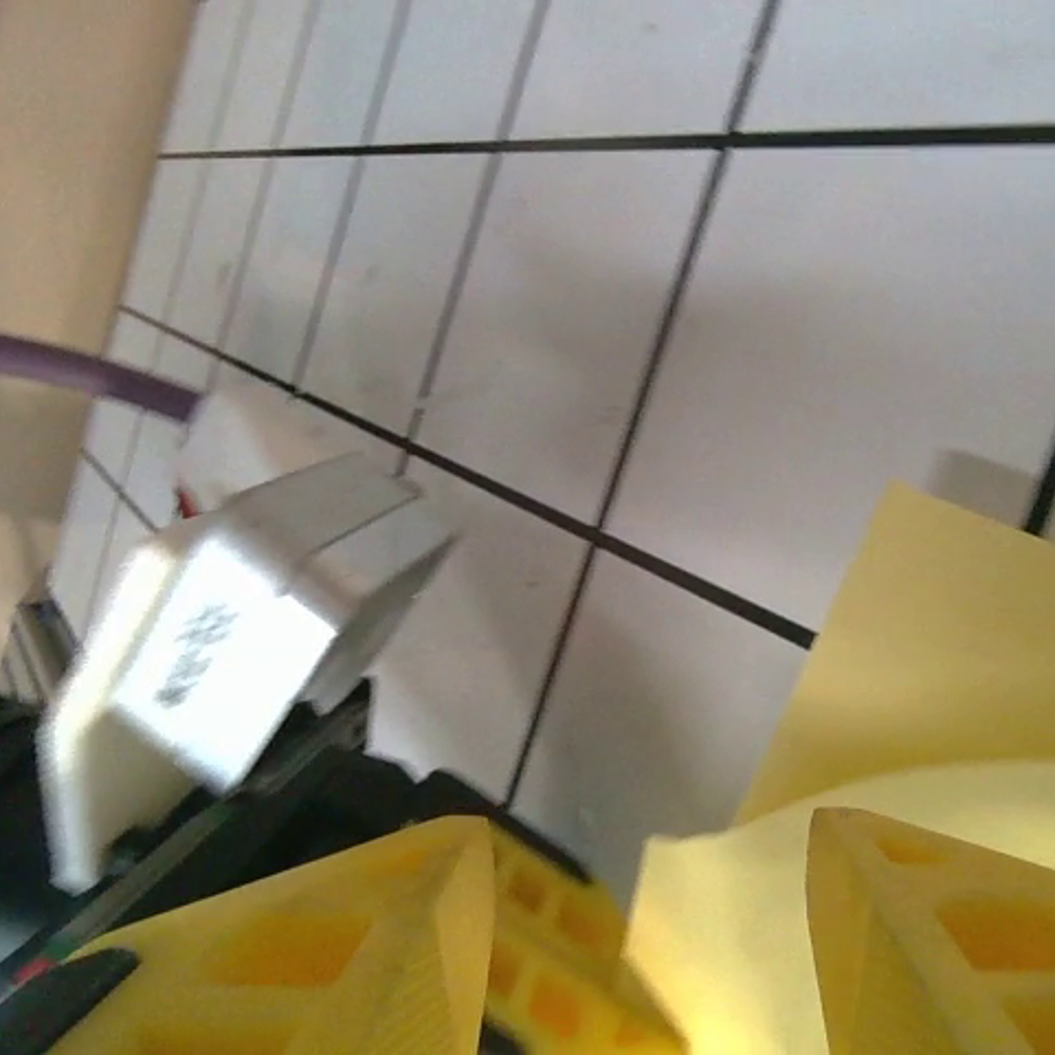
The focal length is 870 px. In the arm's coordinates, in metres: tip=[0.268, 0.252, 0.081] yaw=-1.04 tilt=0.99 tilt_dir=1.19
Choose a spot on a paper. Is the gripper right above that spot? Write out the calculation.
Paper: at (1025, 658)
Where the gripper would land: (947, 820)
Offset right in the picture ≈ 0.017 m
Offset up in the picture ≈ 0.026 m
Picture right, in the arm's axes = (cos(yaw), sin(yaw)) = (cos(-1.04), sin(-1.04)) = (0.506, -0.862)
Picture up, in the arm's axes = (-sin(yaw), cos(yaw)) = (0.862, 0.506)
Move = offset right · picture right + offset up · picture up = 0.017 · (0.506, -0.862) + 0.026 · (0.862, 0.506) = (0.031, -0.001) m
Target = tip + move = (0.268, 0.252) + (0.031, -0.001) = (0.299, 0.251) m
Distance to move = √(0.031² + (-0.001)²) = 0.031 m
Lined up (within 0.02 m)? 0.031 ≥ 0.02, so no
